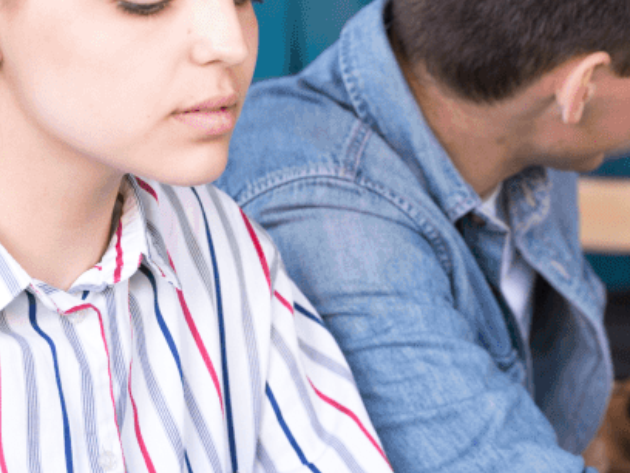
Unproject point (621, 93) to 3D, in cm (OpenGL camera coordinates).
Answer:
(25, 12, -152)

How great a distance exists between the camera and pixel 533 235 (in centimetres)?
162

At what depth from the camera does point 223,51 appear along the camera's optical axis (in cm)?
106

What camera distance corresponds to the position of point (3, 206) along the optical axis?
114 centimetres

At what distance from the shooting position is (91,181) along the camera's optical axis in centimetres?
115

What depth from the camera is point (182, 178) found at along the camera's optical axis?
1.08 m

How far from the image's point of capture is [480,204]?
1514 mm

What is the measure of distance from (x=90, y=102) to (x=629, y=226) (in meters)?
1.97

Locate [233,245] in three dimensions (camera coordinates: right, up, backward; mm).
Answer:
(-54, -6, -1280)

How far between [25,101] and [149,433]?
225 mm

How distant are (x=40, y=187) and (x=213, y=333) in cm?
16

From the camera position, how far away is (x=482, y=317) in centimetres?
153

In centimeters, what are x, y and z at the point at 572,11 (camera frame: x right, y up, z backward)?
(20, 17, -145)

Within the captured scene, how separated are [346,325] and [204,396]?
0.18 metres

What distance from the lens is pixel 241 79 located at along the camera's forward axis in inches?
43.1

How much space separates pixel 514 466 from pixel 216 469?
0.25 metres

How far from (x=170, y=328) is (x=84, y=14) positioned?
0.24 metres

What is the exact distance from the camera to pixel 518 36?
4.79ft
